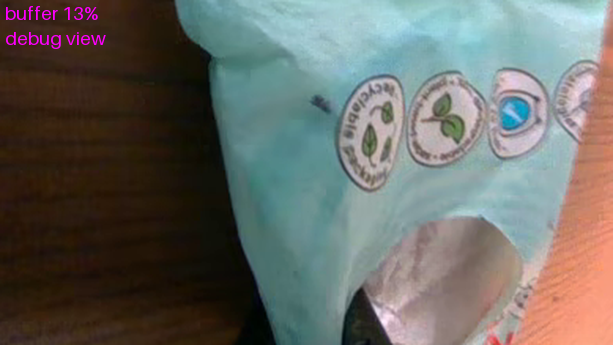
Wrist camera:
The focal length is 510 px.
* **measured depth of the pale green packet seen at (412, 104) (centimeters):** 7.8
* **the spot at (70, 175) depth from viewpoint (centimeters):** 6.8
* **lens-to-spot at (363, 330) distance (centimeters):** 7.6
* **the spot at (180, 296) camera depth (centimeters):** 8.7
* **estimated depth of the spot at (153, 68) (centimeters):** 7.0
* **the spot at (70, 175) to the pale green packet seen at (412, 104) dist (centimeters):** 5.0
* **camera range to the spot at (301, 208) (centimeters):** 7.0
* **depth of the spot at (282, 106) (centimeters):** 6.7
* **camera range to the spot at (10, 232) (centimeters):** 6.5
